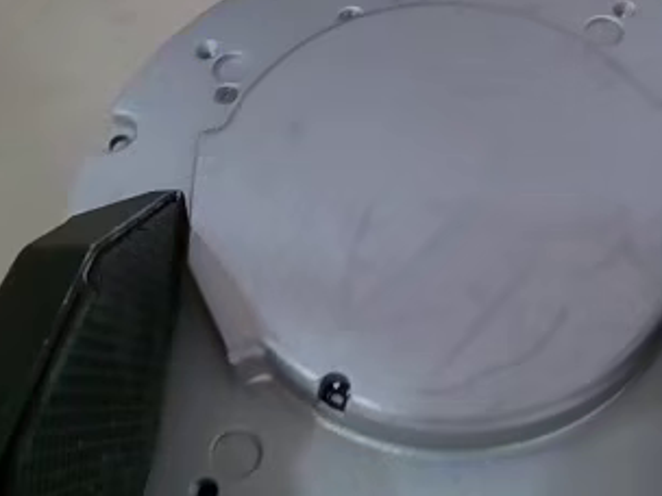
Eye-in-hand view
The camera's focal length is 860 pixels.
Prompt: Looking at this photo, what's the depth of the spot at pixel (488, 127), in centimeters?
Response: 9.5 centimeters

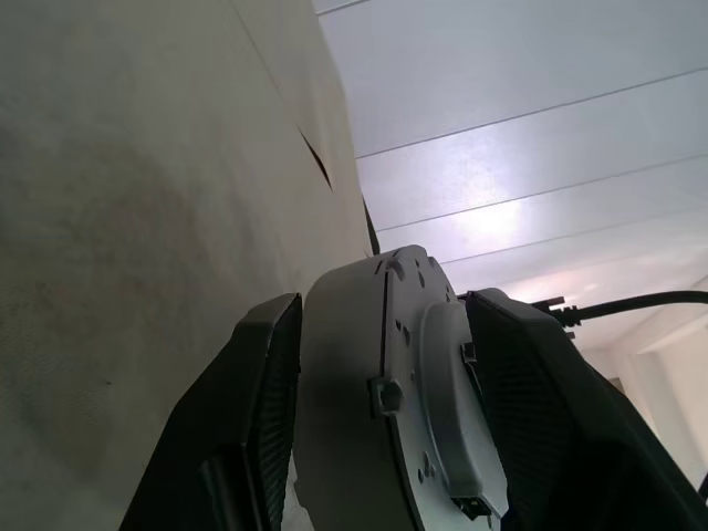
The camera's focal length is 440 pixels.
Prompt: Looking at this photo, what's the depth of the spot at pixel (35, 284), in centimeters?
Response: 9.6 centimeters

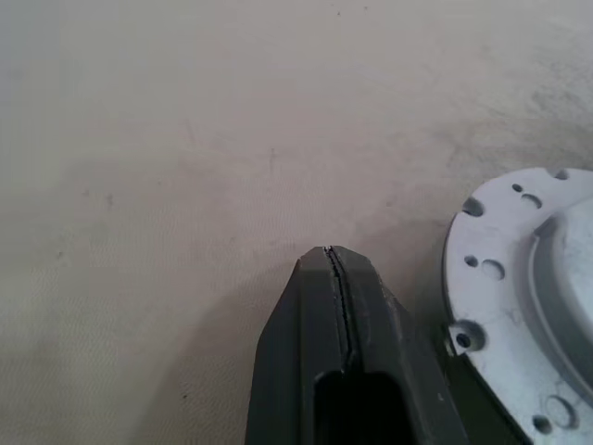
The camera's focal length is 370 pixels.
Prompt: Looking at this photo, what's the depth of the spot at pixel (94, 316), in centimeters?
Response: 10.5 centimeters

